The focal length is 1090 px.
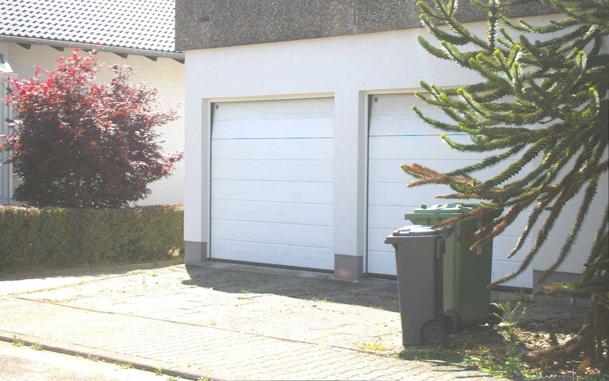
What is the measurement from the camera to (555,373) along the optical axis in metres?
7.94

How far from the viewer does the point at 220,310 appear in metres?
10.7

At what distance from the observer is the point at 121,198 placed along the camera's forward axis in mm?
17501

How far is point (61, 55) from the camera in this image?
20002mm

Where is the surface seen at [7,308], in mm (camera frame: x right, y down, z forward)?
(-3079, 1263, 11348)

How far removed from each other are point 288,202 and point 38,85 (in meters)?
5.46

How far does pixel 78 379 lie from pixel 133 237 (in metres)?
8.76

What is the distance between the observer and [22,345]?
30.3 ft

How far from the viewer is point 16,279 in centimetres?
1444

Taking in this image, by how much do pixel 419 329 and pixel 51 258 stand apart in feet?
28.1

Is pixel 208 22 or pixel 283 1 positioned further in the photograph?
pixel 208 22

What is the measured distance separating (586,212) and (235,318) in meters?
3.54

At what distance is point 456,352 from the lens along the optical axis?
8.68 meters

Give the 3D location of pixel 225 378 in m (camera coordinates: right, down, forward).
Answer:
(-0.54, 1.33, 7.62)

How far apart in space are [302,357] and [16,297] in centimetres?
471

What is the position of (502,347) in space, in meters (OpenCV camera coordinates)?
(1.64, 1.31, 8.89)

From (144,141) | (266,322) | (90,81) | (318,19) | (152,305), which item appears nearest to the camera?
(266,322)

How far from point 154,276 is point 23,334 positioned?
14.2 feet

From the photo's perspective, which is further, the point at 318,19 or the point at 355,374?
the point at 318,19

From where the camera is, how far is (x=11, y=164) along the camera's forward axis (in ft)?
56.2

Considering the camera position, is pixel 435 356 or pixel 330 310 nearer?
pixel 435 356

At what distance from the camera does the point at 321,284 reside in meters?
12.5

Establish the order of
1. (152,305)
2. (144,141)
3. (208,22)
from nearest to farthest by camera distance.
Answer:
(152,305)
(208,22)
(144,141)
